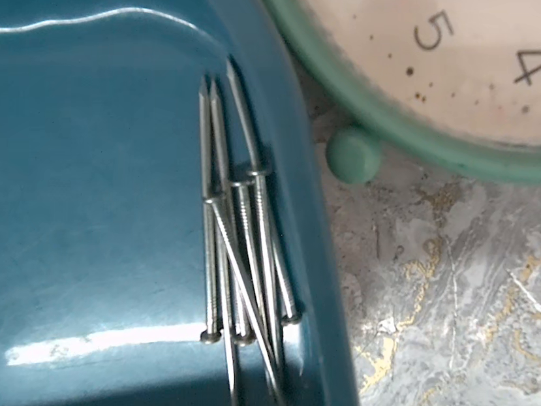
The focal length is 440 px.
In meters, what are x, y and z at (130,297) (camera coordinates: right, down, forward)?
(-0.044, 0.030, 0.156)

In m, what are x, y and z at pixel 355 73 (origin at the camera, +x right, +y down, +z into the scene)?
(0.020, -0.026, 0.097)

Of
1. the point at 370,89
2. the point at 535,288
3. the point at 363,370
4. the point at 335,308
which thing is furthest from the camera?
the point at 363,370

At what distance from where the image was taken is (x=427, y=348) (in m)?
0.136

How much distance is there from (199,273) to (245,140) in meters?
0.044

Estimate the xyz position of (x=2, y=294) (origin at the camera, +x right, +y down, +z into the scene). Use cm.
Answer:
(-8.6, 2.9, 16.7)

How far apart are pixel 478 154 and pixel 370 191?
44 millimetres

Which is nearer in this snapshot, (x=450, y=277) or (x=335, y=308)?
(x=335, y=308)

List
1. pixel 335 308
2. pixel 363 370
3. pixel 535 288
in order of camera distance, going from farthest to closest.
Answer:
pixel 363 370, pixel 535 288, pixel 335 308

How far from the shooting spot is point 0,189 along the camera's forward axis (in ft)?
0.519

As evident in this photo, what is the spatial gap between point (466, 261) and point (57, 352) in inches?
5.49

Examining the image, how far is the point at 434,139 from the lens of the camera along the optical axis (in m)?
0.093

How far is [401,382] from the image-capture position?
0.464ft

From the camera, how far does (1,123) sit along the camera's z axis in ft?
0.500

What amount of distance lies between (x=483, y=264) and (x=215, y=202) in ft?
0.274

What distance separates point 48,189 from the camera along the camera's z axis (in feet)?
0.506

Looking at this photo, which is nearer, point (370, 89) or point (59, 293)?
point (370, 89)

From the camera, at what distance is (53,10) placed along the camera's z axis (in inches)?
5.48

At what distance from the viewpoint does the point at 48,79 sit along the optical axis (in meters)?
0.145

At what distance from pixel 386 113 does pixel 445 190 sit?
0.134 feet

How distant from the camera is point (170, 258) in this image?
0.491 feet

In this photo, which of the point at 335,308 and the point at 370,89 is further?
the point at 370,89

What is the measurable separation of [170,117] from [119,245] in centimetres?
4.3
